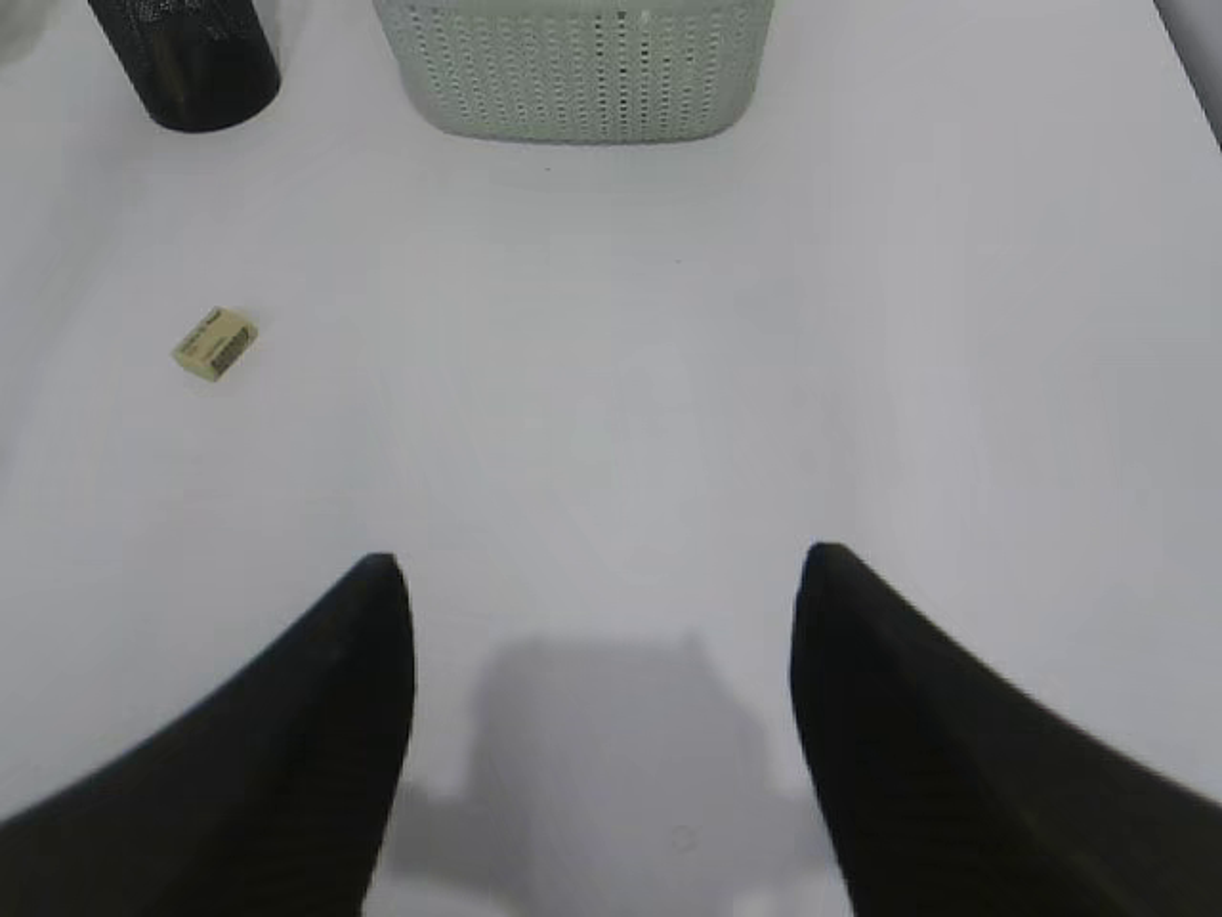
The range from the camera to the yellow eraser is 432 millimeters.
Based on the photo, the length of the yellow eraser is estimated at 34 millimeters.
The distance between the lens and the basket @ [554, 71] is 478 millimeters.
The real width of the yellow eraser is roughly 23 millimeters.
